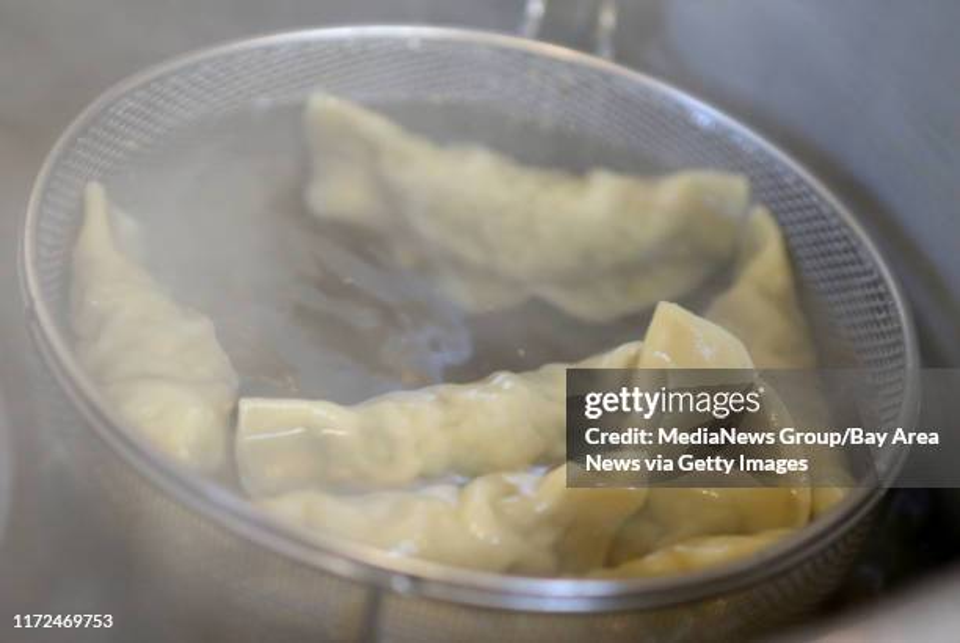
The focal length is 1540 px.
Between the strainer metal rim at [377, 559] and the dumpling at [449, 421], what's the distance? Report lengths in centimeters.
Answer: About 5.5 cm.
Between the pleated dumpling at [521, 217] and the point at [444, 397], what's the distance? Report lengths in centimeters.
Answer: About 5.9 cm.
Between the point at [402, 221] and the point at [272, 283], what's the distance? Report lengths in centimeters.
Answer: About 3.8 cm.
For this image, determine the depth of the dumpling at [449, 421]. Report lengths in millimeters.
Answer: About 287 mm.
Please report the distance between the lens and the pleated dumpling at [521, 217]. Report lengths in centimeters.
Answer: About 33.4 cm.
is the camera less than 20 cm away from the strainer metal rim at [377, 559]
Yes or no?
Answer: No.
